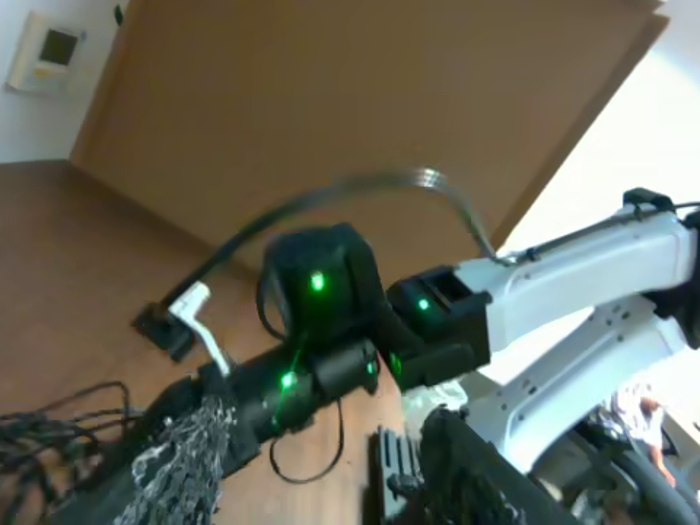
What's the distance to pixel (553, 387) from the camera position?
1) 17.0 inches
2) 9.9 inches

1) 17.0 inches

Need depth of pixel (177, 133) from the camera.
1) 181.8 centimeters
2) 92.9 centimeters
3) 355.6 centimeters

2) 92.9 centimeters

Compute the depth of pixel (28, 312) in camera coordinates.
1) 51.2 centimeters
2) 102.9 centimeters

1) 51.2 centimeters

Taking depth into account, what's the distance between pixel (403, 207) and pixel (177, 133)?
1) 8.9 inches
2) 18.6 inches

2) 18.6 inches

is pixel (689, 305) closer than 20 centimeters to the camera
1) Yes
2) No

2) No

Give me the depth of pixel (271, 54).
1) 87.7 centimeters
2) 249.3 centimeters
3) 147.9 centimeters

1) 87.7 centimeters

